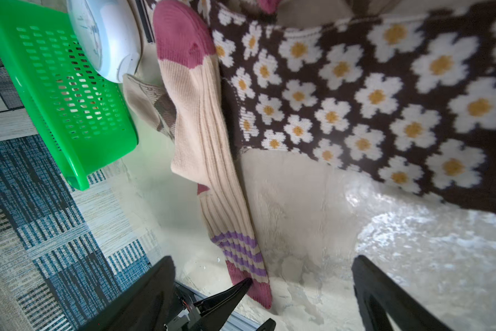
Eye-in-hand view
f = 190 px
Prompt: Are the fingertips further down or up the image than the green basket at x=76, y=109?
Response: The fingertips are further down in the image.

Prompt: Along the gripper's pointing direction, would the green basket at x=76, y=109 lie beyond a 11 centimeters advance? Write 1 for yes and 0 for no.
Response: 1

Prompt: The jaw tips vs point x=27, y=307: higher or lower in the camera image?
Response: The jaw tips are higher in the camera image.

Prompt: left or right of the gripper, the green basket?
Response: To line up with the green basket, the gripper must shift left.

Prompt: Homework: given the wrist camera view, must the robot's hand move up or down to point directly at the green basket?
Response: In image space, the end effector points at the green basket after moving up.

